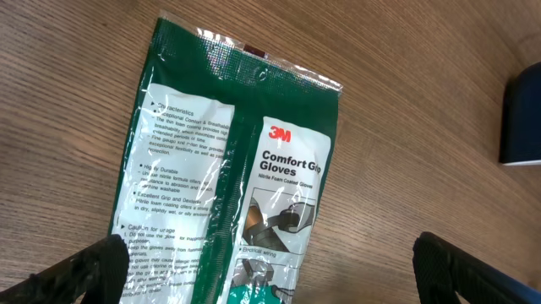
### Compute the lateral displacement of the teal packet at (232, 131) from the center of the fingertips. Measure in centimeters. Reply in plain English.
Lining my fingers up with the teal packet takes a sideways move of 2.4 cm left.

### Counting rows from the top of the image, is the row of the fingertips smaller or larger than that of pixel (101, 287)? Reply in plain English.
The row number is smaller for the fingertips.

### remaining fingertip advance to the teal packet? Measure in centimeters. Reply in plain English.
In the pointing direction, the distance still to close between the jaws and the teal packet is 9.0 cm.

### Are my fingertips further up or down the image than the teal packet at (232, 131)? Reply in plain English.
The fingertips are further down in the image.

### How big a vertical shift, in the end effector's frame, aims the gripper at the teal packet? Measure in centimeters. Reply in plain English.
From the hand camera's perspective, the teal packet is offset from the gripper centerline by 0.8 cm up.

